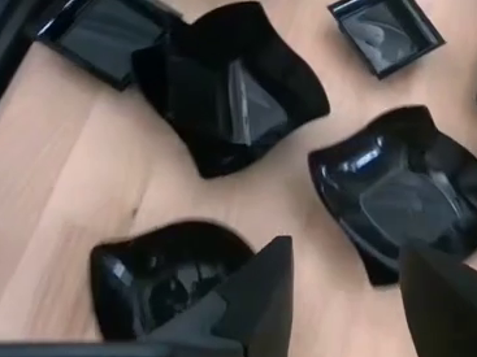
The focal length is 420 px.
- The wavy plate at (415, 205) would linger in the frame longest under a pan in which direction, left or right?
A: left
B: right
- B
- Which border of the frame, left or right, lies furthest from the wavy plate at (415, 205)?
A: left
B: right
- A
